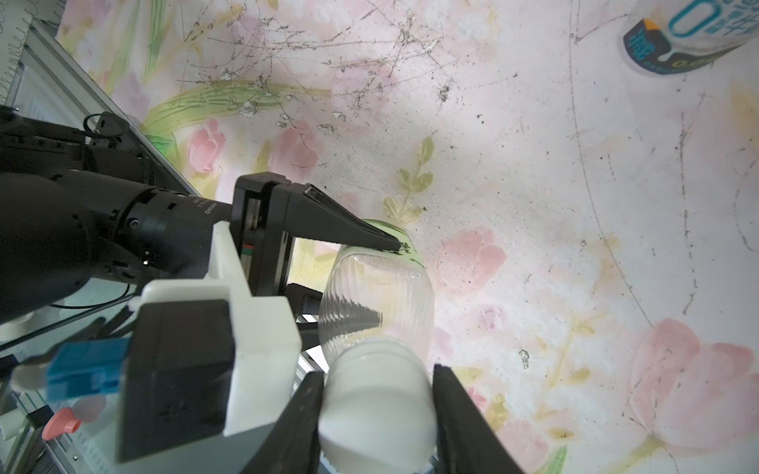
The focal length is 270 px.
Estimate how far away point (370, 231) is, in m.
0.168
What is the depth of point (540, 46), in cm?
23.3
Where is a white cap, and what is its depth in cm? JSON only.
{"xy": [378, 422], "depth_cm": 7.3}
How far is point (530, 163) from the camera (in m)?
0.244
